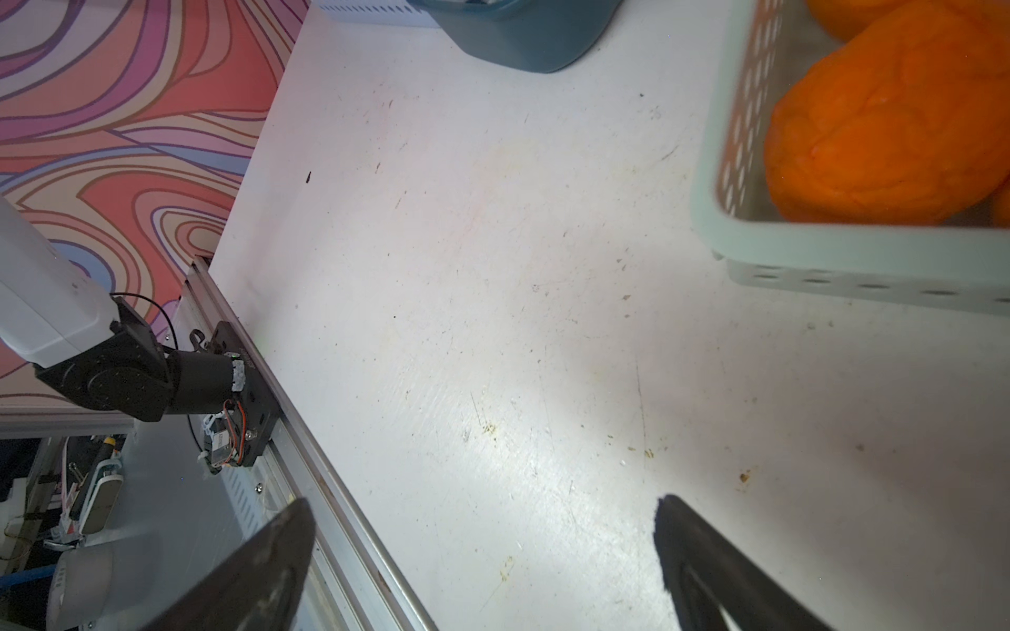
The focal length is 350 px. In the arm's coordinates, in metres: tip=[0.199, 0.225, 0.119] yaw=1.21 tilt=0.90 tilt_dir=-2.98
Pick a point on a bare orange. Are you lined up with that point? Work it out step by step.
Bare orange: pixel (886, 126)
Spot straight below the gripper: (601, 473)
Error right in the picture ≈ 0.108 m
Error up in the picture ≈ 0.102 m
Picture right, in the arm's axes = (cos(yaw), sin(yaw)) = (cos(1.21), sin(1.21)) = (0.353, 0.936)
Picture up, in the arm's axes = (-sin(yaw), cos(yaw)) = (-0.936, 0.353)
Move = error right × picture right + error up × picture up = 0.108 × (0.353, 0.936) + 0.102 × (-0.936, 0.353) = (-0.057, 0.137) m
Goal = tip + move = (0.199, 0.225) + (-0.057, 0.137) = (0.142, 0.362) m
Distance to move = √((-0.057)² + 0.137²) = 0.148 m
Lined up (within 0.02 m)? 0.148 ≥ 0.02, so no
